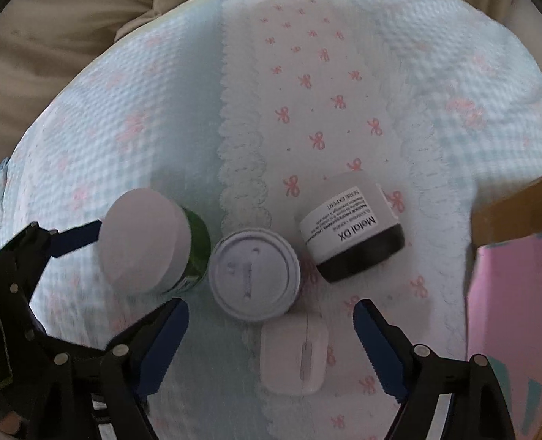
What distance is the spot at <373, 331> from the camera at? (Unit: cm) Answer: Estimated at 7.8 centimetres.
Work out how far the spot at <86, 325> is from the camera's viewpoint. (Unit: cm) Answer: The depth is 17.6 centimetres.
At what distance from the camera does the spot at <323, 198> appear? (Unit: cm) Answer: Close to 11.5 centimetres.
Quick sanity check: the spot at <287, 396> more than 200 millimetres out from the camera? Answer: no
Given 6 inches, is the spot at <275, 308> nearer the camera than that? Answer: yes
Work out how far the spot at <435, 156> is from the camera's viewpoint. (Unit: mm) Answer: Roughly 144 millimetres from the viewpoint.
